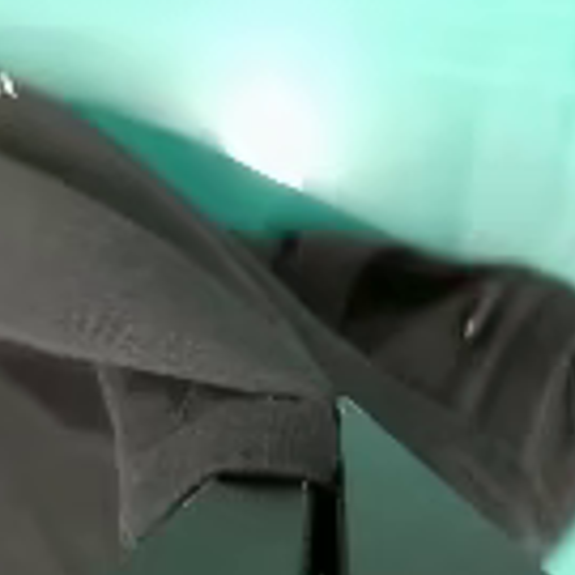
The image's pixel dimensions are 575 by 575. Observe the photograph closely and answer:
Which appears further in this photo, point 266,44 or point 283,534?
point 266,44

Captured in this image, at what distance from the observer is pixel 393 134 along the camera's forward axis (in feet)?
1.150

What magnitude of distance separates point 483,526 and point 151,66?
29.3 centimetres

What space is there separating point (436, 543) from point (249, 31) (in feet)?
0.935

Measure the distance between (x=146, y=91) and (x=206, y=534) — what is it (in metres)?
0.284

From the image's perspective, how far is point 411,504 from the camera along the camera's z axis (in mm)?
120

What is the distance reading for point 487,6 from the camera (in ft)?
1.122

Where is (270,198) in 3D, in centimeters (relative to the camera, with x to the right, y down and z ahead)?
(-0.6, -3.3, 36.1)

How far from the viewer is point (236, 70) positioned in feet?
1.200

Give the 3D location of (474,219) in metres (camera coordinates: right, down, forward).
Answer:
(0.066, -0.024, 0.342)

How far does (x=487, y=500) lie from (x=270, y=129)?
0.155 m

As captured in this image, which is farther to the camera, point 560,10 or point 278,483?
point 560,10

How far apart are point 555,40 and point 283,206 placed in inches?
4.37

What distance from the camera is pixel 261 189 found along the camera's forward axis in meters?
0.362

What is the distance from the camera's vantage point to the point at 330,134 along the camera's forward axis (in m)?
0.356

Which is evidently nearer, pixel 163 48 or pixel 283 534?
pixel 283 534

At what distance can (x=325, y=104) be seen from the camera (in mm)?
357

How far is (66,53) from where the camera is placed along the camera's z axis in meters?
0.382

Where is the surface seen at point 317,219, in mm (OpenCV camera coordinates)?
(11, -25, 356)

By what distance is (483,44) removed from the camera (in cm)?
34.2

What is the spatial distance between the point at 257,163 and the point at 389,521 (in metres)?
0.258
